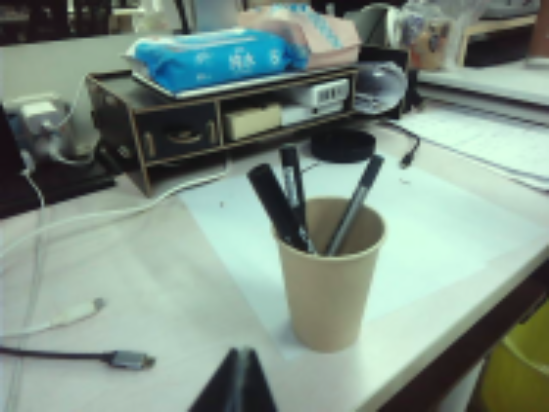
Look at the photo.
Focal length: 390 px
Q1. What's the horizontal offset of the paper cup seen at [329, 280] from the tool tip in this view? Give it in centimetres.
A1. right 3.7

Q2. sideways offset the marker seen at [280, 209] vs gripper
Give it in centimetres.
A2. right 0.7

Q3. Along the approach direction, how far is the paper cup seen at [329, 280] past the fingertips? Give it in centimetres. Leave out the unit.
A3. 11.9

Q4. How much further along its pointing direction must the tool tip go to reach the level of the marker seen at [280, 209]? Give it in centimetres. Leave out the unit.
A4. 13.8

